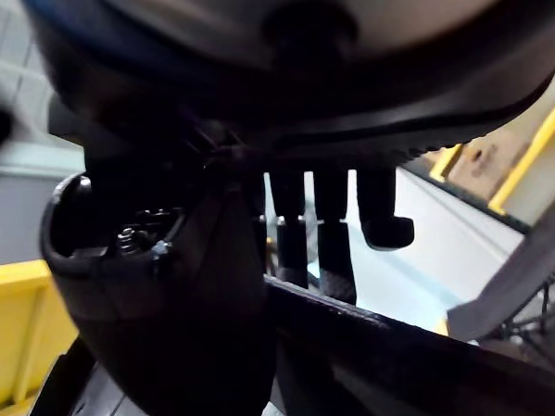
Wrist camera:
1. Could you estimate how far pixel (439, 63) is from the camera? Roughly is fine.
Depth: 51 millimetres.
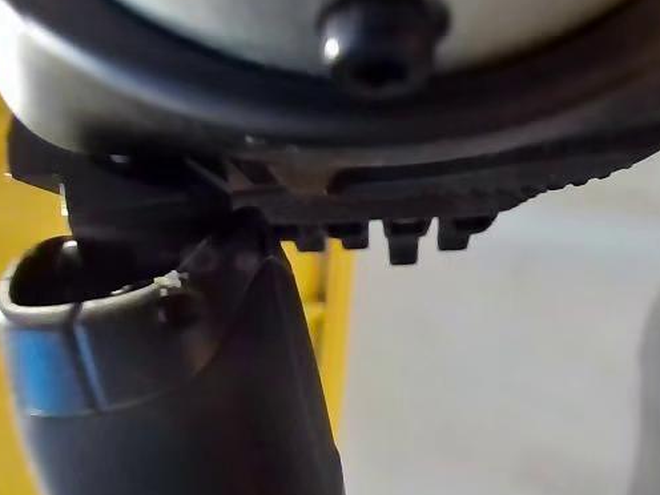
2. Could you estimate how far pixel (286, 494) is from the camera? Roughly is fine.
Depth: 63 millimetres.
